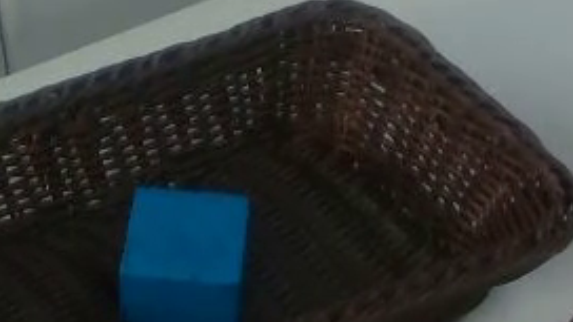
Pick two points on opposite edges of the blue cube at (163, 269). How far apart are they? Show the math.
Actual size ≈ 4.9 cm
Edge pixels: (120, 266), (242, 276)
Apparent size = √((242 - 120)² + (276 - 266)²) = 122 px
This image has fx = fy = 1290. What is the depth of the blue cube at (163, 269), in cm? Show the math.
Depth = focal length · actual size / apparent size = 1290 · 4.9 / 122 = 51.8 cm
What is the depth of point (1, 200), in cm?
60.5
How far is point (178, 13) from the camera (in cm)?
76.0
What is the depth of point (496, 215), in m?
0.57
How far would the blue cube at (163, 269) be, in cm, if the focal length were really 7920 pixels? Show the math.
Depth = focal length · actual size / apparent size = 7920 · 4.9 / 122 = 318.1 cm
